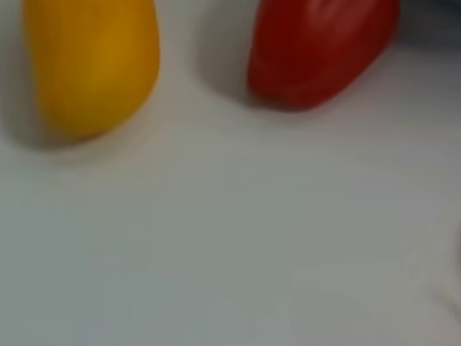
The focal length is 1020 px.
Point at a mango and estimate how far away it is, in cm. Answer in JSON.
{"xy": [92, 31], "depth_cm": 39.5}
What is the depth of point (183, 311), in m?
0.373
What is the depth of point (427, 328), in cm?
37.0
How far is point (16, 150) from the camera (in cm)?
42.3
